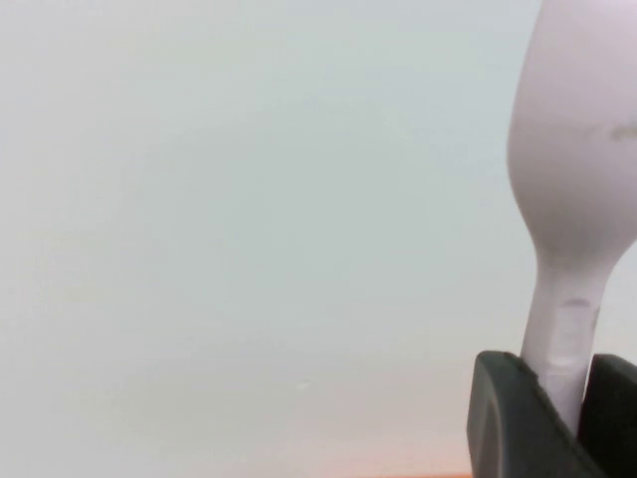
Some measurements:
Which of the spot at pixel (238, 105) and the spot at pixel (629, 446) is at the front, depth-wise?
spot at pixel (629, 446)

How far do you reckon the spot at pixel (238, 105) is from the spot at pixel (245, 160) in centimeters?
2.7

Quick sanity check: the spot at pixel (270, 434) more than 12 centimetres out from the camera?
Yes

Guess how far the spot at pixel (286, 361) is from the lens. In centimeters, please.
29.7

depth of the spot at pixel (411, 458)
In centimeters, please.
30.0

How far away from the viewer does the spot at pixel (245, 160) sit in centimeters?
29.3

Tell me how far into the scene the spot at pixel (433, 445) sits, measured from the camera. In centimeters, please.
30.0

